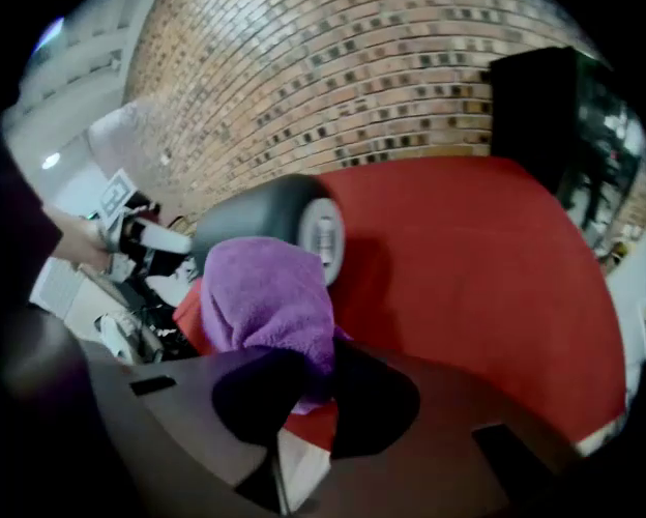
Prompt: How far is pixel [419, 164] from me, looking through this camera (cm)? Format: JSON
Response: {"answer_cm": 34.2}

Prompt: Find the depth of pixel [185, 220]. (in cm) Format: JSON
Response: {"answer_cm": 164.2}

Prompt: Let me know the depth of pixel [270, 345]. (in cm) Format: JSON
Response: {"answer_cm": 8.2}

